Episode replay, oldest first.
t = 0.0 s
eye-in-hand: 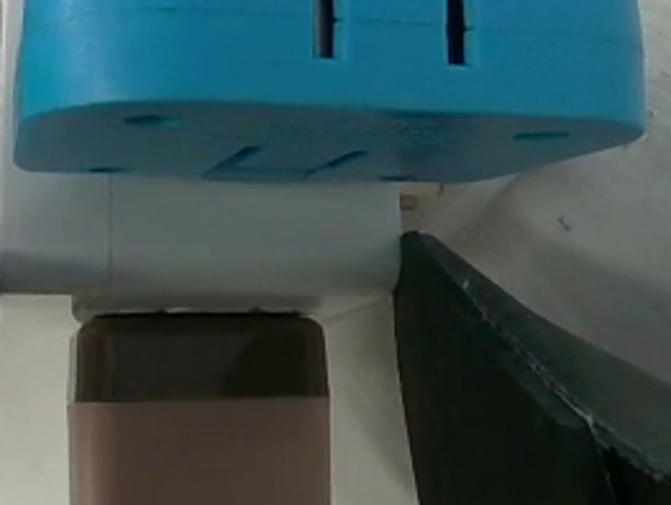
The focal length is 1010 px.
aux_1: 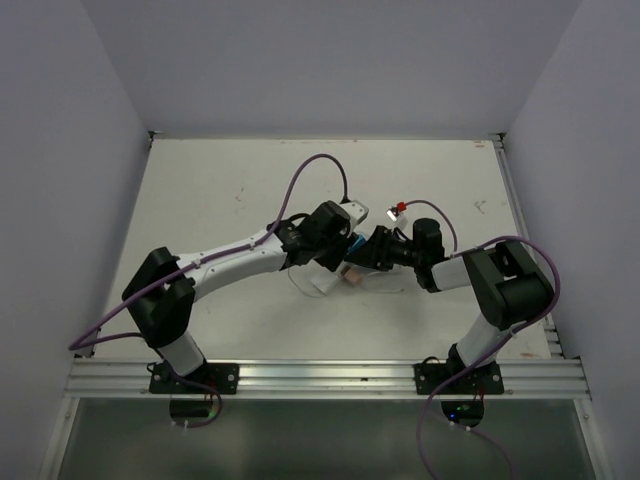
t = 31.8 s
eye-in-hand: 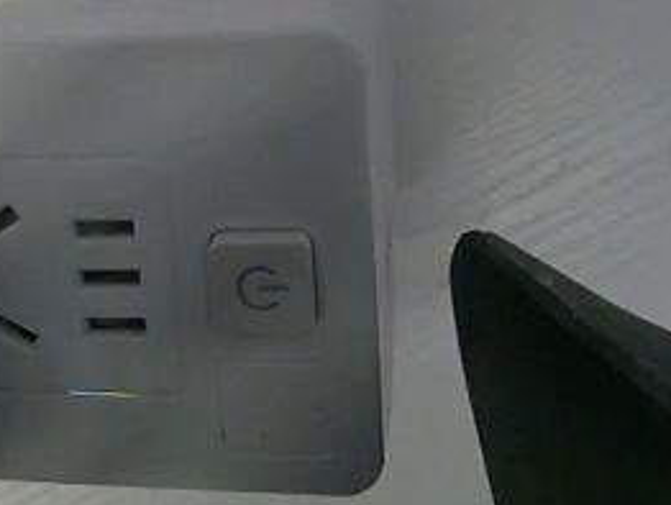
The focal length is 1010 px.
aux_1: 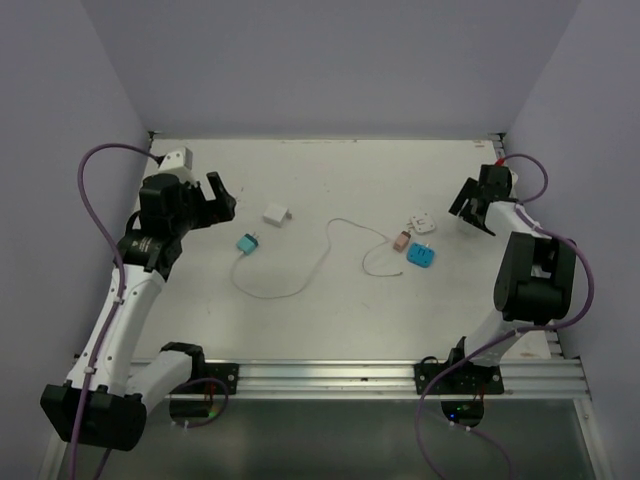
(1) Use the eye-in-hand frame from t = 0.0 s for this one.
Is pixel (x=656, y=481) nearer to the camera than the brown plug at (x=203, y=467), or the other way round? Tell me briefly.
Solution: Looks like pixel (x=656, y=481).
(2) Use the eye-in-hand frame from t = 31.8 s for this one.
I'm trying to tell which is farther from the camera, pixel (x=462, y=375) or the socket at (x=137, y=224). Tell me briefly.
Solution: Pixel (x=462, y=375) is the more distant one.
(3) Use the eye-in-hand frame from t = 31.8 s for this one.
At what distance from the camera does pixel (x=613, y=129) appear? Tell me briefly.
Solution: 19.7 cm or so.
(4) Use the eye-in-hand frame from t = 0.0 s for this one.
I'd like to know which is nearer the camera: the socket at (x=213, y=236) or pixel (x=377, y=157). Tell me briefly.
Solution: The nearer one is pixel (x=377, y=157).
